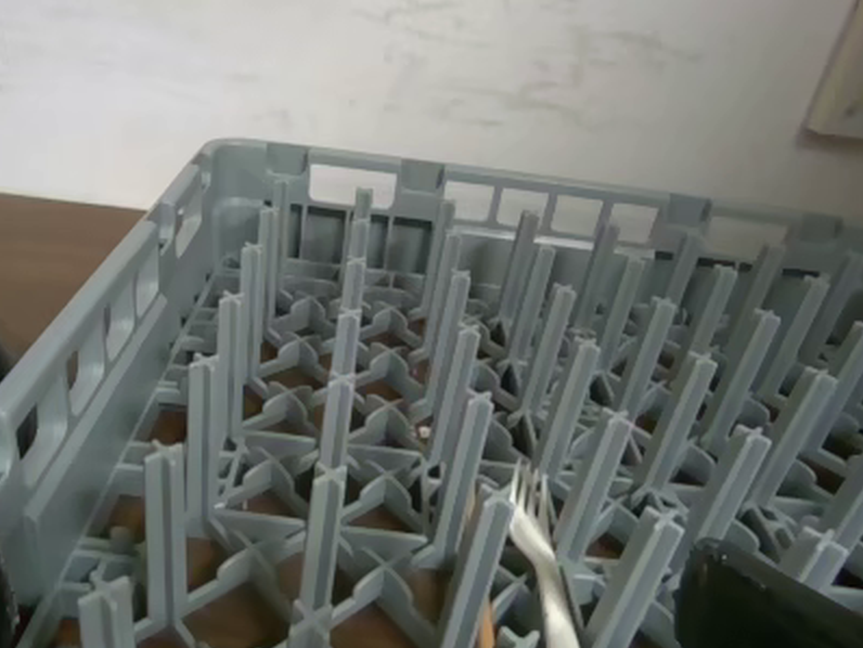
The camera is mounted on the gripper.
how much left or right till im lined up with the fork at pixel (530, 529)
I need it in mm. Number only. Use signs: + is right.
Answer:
+79
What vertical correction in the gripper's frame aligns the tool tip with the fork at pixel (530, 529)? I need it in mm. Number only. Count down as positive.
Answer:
+139
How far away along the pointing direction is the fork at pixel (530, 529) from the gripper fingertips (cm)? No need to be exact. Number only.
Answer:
17
